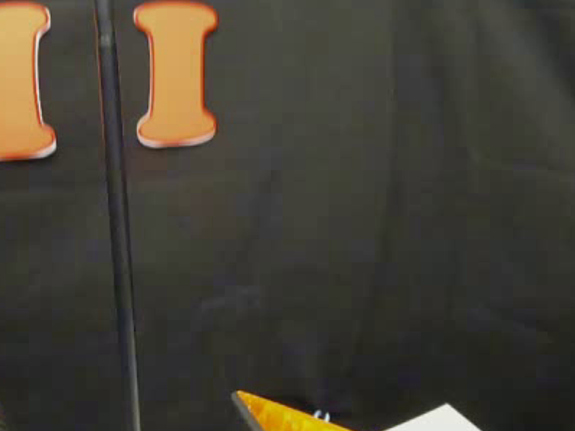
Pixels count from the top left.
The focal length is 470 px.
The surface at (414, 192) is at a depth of 49.6 in.
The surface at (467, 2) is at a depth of 44.0 in.
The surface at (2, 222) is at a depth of 28.9 in.
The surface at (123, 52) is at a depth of 30.7 in.
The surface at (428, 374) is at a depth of 58.1 in.
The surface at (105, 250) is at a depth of 34.0 in.
